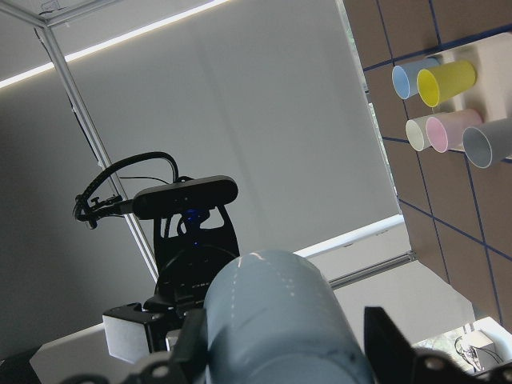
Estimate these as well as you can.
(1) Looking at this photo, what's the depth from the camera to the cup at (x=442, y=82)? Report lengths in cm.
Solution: approx. 69.0 cm
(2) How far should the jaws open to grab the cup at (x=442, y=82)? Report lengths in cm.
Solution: approx. 6.2 cm
